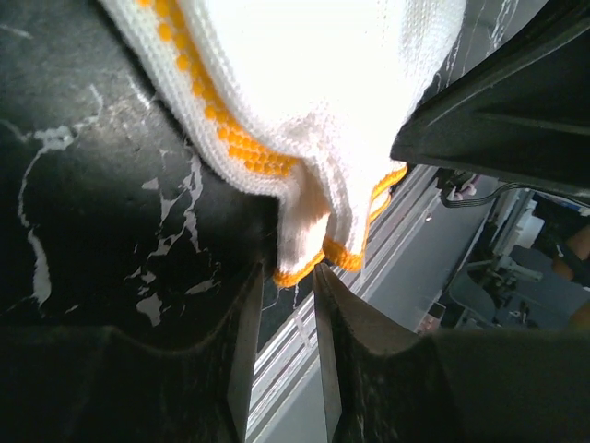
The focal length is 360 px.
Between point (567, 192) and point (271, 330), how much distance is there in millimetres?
146

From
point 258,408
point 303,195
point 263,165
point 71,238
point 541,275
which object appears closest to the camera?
point 71,238

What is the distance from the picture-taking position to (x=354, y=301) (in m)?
0.100

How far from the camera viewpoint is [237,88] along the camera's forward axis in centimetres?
8.4

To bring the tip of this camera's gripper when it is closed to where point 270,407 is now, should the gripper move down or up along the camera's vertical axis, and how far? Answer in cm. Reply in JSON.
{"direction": "down", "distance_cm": 10.3}

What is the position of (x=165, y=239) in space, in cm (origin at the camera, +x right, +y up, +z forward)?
(-3.6, -0.4, 10.6)

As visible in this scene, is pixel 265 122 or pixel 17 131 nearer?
pixel 17 131

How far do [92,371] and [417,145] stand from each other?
0.502 ft

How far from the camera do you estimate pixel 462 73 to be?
0.847 ft

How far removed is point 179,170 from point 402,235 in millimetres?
255

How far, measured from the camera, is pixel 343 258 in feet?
0.441

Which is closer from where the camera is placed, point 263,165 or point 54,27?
point 54,27

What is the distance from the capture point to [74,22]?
6.6 centimetres

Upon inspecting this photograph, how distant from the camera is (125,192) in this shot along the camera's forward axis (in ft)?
0.292

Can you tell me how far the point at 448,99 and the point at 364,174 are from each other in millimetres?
55

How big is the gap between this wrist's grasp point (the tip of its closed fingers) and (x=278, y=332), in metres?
0.065

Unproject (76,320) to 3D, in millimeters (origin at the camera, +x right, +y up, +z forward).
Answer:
(-55, -25, 94)

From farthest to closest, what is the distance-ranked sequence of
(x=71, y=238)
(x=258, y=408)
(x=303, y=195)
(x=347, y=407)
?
(x=258, y=408) > (x=303, y=195) > (x=71, y=238) > (x=347, y=407)

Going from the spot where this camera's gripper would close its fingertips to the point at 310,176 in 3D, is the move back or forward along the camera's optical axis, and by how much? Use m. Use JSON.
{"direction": "back", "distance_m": 0.021}

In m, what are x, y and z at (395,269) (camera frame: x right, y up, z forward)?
(0.104, -0.043, 0.349)

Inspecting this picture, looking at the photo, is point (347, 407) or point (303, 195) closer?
point (347, 407)

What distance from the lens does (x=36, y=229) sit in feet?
0.249

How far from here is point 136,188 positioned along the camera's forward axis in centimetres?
9.1

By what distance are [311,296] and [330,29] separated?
0.497ft

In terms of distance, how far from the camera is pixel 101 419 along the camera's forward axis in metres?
0.033

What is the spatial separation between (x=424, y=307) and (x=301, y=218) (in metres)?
0.597

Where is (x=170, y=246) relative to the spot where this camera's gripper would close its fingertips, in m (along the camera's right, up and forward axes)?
(-0.035, 0.012, -0.041)
